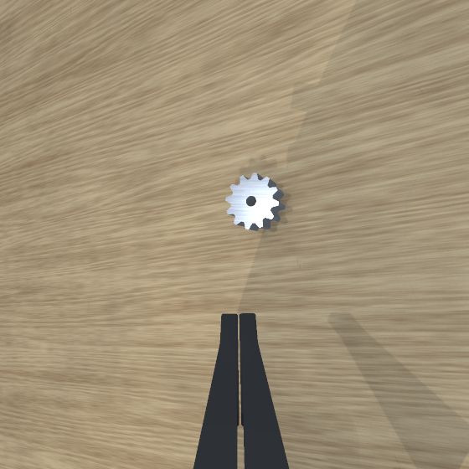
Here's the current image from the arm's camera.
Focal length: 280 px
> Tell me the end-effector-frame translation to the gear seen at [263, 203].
Right: 18 mm / up: 5 mm / forward: 98 mm
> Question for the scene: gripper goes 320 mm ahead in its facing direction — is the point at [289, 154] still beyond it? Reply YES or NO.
NO
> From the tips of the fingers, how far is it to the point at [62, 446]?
308 mm
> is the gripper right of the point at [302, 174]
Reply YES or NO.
NO
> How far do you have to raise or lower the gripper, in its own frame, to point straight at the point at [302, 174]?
Up: 19 mm
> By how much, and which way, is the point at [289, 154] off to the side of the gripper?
Right: 39 mm
